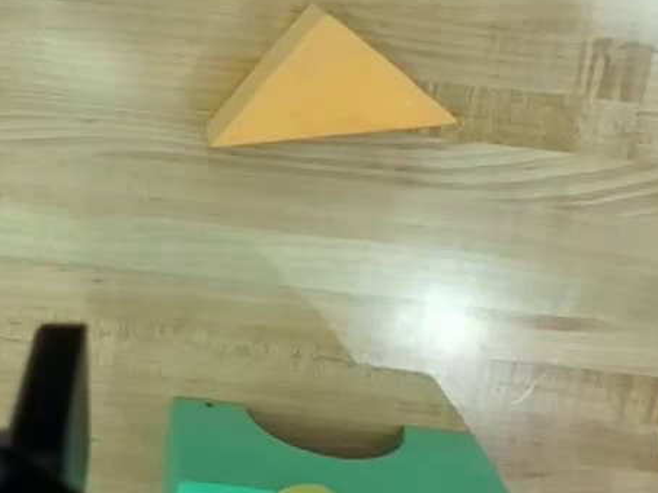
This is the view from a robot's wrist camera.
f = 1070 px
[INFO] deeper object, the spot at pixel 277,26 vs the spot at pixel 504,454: the spot at pixel 504,454
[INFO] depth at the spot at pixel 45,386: 0.131 m
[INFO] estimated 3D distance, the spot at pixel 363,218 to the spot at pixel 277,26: 0.098 m
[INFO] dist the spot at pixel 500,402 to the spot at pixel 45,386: 0.439 m
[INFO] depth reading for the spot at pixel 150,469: 0.529 m
